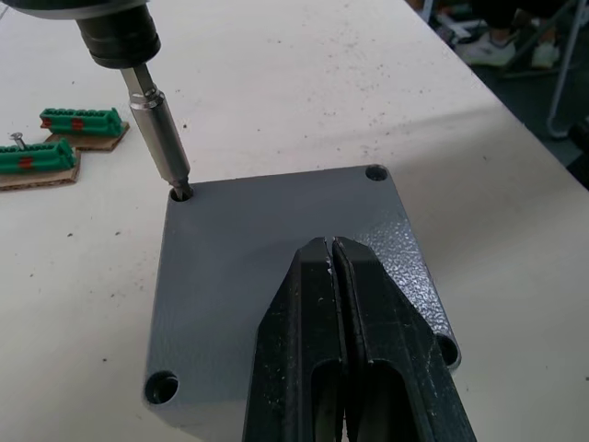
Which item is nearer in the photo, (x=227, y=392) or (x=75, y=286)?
(x=227, y=392)

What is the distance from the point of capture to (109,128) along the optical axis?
0.742 ft

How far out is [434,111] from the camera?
0.24m

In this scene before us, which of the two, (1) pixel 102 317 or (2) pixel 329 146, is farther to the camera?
(2) pixel 329 146

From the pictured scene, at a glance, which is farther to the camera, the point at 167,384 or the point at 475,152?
the point at 475,152

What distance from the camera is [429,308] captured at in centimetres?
9.1

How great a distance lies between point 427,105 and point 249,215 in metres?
0.18

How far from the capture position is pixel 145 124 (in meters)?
0.11

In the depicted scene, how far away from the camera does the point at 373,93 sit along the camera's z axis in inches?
10.10

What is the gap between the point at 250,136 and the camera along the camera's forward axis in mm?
231

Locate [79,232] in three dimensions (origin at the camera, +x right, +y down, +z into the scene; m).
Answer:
(-0.111, 0.007, 0.187)

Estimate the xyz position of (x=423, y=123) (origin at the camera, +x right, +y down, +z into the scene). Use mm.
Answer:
(83, -61, 234)

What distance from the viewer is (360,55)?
0.29 meters

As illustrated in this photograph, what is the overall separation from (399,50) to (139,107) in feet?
0.84

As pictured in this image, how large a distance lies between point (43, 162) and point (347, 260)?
0.667ft

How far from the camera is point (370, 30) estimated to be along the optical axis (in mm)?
318

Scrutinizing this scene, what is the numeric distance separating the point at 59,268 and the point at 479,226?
0.21 metres

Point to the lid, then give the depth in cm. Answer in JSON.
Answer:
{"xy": [239, 266], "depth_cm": 10.6}
